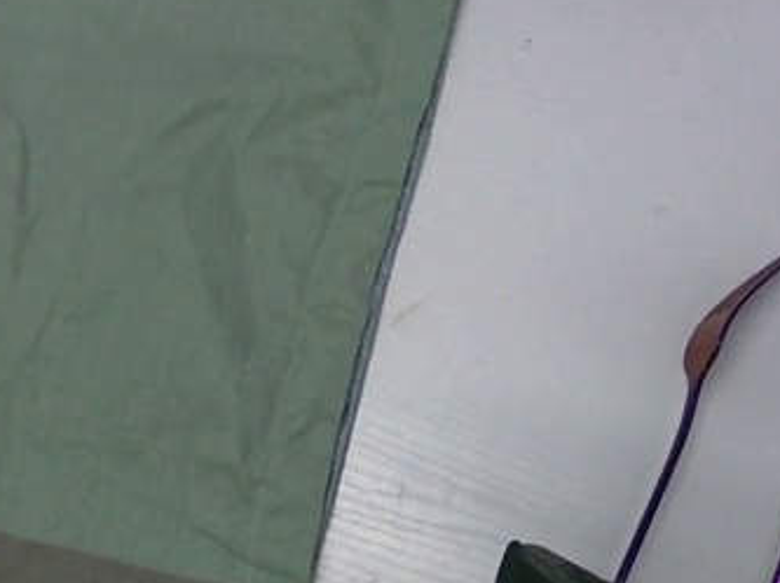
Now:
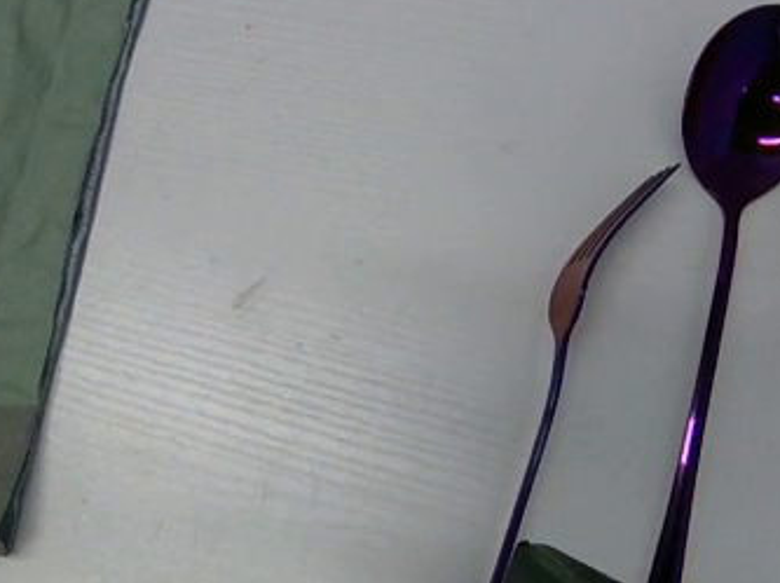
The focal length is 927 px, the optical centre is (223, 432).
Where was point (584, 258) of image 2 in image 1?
[722, 313]
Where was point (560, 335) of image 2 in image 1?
[694, 379]
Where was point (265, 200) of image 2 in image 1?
[429, 235]
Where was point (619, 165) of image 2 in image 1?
[761, 236]
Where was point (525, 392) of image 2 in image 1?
[655, 429]
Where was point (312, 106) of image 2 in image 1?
[480, 159]
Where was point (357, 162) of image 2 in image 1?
[516, 211]
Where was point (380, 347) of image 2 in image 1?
[522, 375]
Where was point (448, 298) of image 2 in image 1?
[589, 338]
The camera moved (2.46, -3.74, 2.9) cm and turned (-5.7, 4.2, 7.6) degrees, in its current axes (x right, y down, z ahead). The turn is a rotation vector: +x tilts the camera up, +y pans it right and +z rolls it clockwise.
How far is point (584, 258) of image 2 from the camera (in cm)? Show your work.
In image 1: (722, 313)
Lens distortion: small
With the camera's turn undone = (722, 313) rotated by (5.7, -4.2, -7.6) degrees = (621, 164)
Shift in y = 164 − 258 = -94 px
Pixels from centre = 164 − 432 = -268 px
Depth = (focal length × move down − pixels from centre × move ahead) / shift = (927 × (-3.74) − (-268) × 2.9) / (-94) = (-3466.98 − (-777.2)) / (-94) = -2689.78 / (-94) = 28.6 cm
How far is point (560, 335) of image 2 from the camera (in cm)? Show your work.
In image 1: (694, 379)
Lens distortion: small
With the camera's turn undone = (694, 379) rotated by (5.7, -4.2, -7.6) degrees = (601, 233)
Shift in y = 233 − 335 = -102 px
Pixels from centre = 233 − 432 = -199 px
Depth = (focal length × move down − pixels from centre × move ahead) / shift = (927 × (-3.74) − (-199) × 2.9) / (-102) = (-3466.98 − (-577.1)) / (-102) = -2889.88 / (-102) = 28.3 cm
